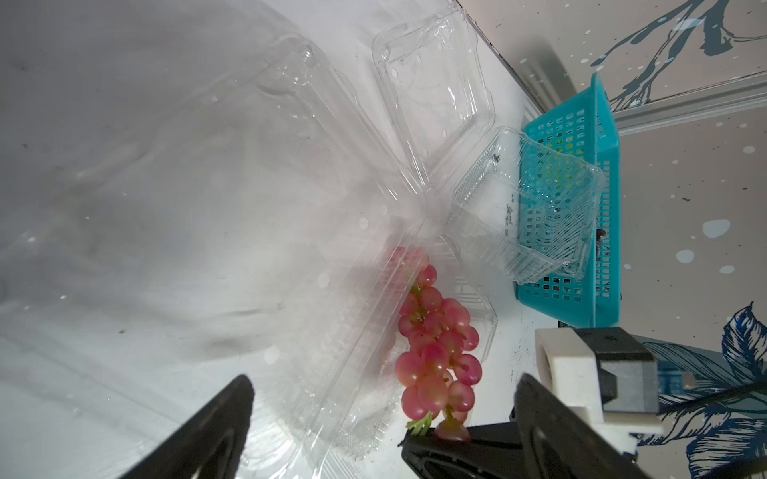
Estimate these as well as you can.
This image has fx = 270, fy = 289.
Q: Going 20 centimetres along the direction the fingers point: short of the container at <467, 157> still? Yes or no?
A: Yes
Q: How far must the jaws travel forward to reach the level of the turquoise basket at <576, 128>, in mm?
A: 337 millimetres
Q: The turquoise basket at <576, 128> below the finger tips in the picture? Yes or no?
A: No
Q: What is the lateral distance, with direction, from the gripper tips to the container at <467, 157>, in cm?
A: Right 10.6 centimetres
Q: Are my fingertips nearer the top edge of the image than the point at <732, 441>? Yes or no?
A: Yes
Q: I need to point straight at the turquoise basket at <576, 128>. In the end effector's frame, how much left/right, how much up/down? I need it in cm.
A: Right 27.4 centimetres, up 4.1 centimetres
